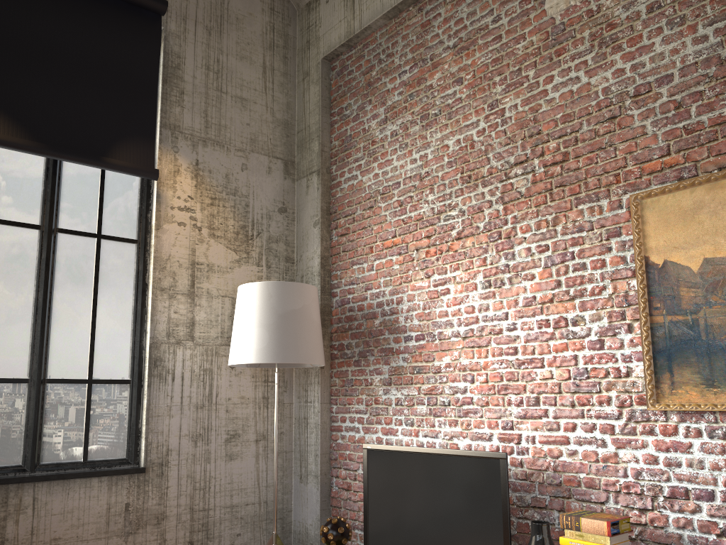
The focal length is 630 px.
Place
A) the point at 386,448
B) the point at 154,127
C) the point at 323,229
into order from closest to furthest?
the point at 386,448 → the point at 154,127 → the point at 323,229

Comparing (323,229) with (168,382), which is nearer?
(168,382)

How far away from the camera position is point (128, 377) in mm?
4536

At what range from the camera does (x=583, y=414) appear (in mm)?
3314

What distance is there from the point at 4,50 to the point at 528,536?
4.50m

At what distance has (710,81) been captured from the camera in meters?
2.97

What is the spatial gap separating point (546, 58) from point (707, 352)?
1930 mm

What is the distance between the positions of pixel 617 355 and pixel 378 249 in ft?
6.73

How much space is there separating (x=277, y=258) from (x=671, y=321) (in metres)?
3.26

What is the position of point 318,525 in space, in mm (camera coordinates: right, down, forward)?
(-341, 1788, 4833)

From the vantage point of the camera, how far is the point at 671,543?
290 cm

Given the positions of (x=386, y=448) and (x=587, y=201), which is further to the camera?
(x=386, y=448)

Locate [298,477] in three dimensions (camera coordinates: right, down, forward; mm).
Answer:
(-521, 1502, 5102)

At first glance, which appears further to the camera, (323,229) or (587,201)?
(323,229)

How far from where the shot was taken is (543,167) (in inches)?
144

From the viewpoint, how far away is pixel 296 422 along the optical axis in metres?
5.20

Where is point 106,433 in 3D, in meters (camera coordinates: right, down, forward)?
(-1.79, 0.98, 4.39)

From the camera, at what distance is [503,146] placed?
3.91 meters

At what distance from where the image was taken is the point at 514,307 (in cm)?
374

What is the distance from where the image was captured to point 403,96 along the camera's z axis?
15.5 ft

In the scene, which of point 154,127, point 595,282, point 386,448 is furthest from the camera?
point 154,127

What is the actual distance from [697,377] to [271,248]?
11.3 ft

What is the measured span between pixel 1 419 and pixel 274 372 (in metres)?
1.97
